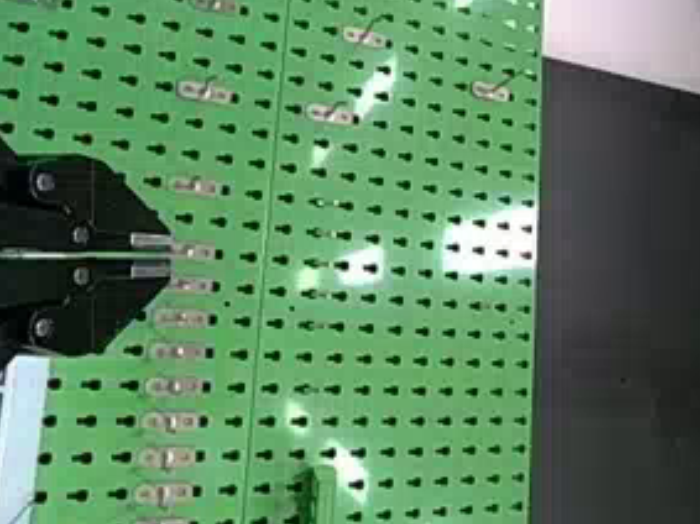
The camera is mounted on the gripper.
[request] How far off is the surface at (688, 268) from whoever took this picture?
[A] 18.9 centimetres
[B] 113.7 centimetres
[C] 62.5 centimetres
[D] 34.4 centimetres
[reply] B
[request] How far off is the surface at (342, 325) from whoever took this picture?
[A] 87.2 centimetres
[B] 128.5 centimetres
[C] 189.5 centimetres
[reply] A
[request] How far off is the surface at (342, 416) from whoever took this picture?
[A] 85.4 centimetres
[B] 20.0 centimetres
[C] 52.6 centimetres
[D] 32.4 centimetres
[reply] A
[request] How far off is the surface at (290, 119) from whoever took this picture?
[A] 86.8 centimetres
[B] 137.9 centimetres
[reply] A
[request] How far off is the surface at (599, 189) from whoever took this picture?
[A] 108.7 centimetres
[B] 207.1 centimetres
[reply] A
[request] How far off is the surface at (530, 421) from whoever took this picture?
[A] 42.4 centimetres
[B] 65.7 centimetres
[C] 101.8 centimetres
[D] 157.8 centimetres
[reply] C
